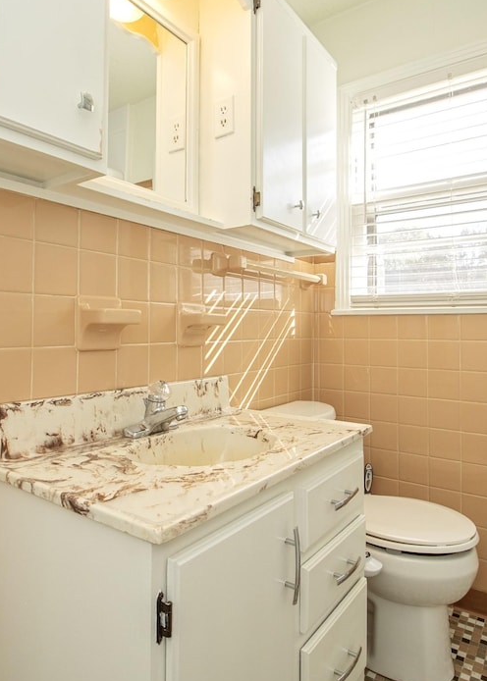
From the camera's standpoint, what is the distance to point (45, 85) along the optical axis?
0.82 m

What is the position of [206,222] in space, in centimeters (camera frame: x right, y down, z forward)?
(-11, -36, 141)

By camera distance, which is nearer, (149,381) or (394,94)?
(149,381)

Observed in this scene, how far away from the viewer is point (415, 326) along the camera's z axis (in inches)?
76.2

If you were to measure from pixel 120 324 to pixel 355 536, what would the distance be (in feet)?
2.81

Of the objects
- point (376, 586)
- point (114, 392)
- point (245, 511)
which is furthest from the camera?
point (376, 586)

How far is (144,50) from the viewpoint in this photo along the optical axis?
1.36 metres

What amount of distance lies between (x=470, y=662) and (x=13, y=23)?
210 cm

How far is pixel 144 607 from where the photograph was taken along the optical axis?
62 cm

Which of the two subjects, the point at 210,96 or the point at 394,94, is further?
the point at 394,94

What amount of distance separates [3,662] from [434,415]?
1671mm

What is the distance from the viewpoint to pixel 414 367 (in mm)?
1935

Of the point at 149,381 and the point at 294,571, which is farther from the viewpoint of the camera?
the point at 149,381

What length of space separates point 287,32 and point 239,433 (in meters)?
1.35

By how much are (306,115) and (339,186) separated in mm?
514

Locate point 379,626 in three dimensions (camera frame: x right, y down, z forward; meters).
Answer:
(0.45, 0.94, 1.44)

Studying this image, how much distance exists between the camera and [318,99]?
1.78 meters

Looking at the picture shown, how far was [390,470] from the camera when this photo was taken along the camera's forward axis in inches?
77.8

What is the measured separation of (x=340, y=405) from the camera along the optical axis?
2.14m

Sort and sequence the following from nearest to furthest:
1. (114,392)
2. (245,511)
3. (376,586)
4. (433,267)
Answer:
(245,511)
(114,392)
(376,586)
(433,267)

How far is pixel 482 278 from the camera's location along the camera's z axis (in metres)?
1.81

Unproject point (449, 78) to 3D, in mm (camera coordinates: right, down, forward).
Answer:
(841, -1066, 1910)

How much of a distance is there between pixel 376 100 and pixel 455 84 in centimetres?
32
